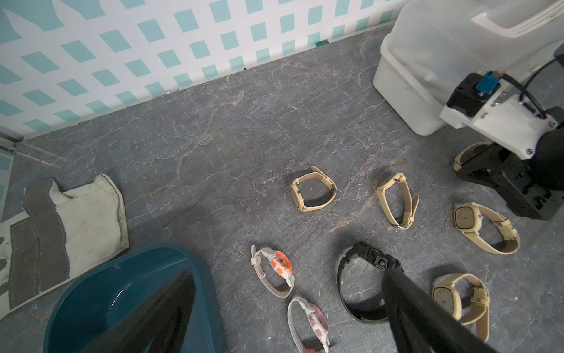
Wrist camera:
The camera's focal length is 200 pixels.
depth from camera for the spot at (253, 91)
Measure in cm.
38.6 cm
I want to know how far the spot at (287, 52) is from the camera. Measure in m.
0.452 m
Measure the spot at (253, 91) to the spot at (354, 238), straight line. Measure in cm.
30.5 cm
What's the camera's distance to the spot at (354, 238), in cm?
28.1 cm
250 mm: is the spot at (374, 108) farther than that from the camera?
yes
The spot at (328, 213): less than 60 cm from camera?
yes
